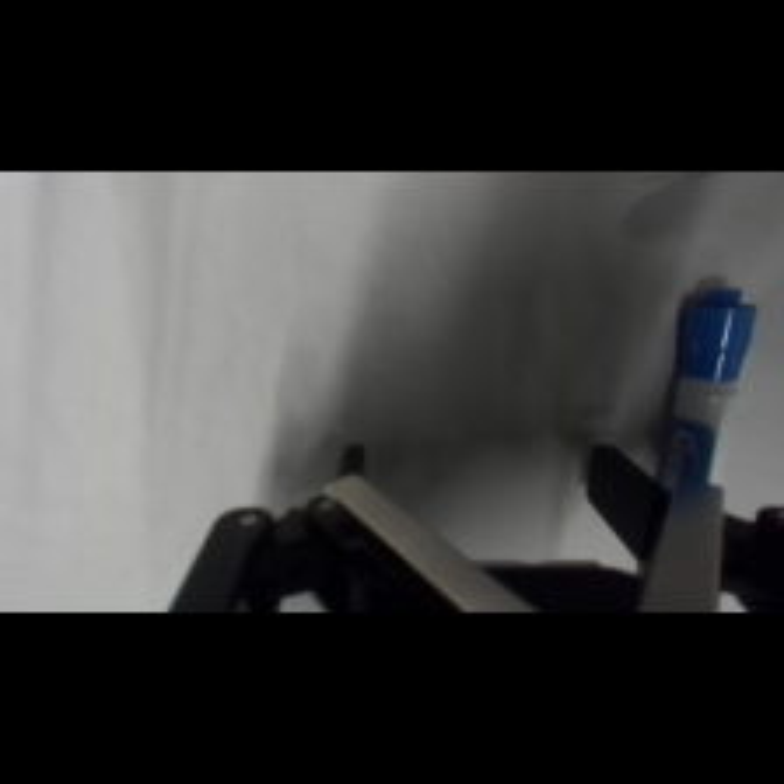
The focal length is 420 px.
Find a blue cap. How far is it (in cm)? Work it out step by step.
Pixel: (715, 330)
Edges: (717, 292), (717, 379)
Apparent size = 379 − 292 = 87 px
Physical size ≈ 2.9 cm
Depth = focal length × physical size ÷ apparent size = 420 × 2.9 ÷ 87 = 14.0 cm
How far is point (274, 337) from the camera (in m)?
0.155
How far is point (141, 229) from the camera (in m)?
0.147
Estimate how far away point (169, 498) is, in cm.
17.3
